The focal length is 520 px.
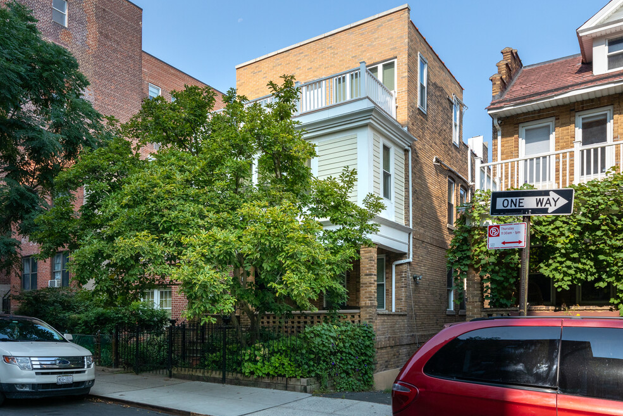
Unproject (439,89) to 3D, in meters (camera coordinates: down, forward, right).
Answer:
(-4.26, 18.83, 4.63)

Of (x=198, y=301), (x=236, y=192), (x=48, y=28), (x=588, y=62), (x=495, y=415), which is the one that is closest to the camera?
(x=495, y=415)

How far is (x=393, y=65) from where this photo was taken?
1637cm

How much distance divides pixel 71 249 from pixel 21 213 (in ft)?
17.5

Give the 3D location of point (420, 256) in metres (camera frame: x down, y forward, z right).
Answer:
(1.49, 16.30, 3.38)

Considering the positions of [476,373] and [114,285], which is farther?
[114,285]

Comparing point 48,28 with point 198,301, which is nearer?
point 198,301

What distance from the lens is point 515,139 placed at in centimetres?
1472

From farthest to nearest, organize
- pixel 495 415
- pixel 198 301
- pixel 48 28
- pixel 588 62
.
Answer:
pixel 48 28, pixel 588 62, pixel 198 301, pixel 495 415

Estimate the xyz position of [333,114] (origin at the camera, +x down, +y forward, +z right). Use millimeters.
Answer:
(-2563, 14401, 610)

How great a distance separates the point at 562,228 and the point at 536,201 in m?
5.09

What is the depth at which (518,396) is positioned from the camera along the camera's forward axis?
4.16 metres

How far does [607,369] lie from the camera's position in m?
3.97

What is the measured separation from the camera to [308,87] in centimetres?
1570

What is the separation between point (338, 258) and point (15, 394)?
5.88 meters

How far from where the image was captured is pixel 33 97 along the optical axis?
16206 millimetres

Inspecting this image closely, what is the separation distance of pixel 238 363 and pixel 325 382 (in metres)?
2.08

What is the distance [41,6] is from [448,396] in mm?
28928

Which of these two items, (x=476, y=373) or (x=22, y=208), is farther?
(x=22, y=208)

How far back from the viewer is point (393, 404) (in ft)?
15.6

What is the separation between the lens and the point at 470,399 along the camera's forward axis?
4312mm

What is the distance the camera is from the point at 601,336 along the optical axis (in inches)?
161

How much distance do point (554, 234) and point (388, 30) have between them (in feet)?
28.1
